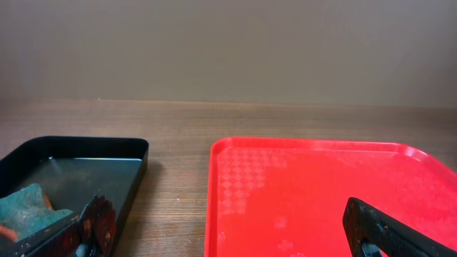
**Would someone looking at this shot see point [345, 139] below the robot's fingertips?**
no

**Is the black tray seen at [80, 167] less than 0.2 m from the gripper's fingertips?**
no

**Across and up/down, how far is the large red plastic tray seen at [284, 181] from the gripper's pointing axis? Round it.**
right: 0.09 m, then down: 0.16 m

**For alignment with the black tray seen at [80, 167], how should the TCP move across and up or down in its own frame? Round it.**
left: 0.23 m, then down: 0.14 m

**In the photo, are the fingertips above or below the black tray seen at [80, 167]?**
below

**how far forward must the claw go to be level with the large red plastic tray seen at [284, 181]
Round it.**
roughly 0.22 m

